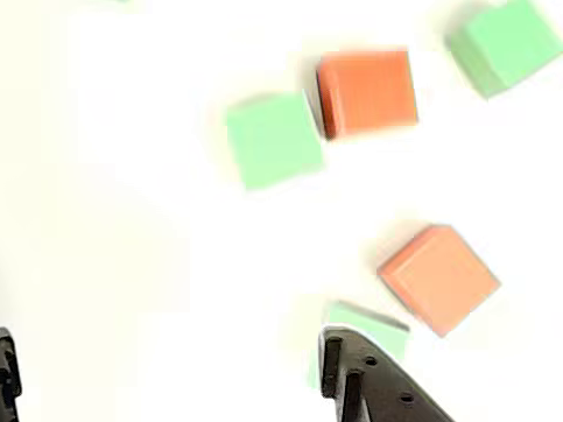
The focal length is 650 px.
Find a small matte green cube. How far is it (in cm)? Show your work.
Pixel: (274, 140)
Opposite edges: (233, 152), (313, 127)
Span in the image = √((313 - 233)² + (152 - 127)²) = 84 px
Real span ≈ 2.2 cm
Depth = focal length · real span / span in the image = 650 · 2.2 / 84 = 17.0 cm
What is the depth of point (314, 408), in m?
0.187
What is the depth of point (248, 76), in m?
0.185
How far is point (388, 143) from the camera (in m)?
0.188
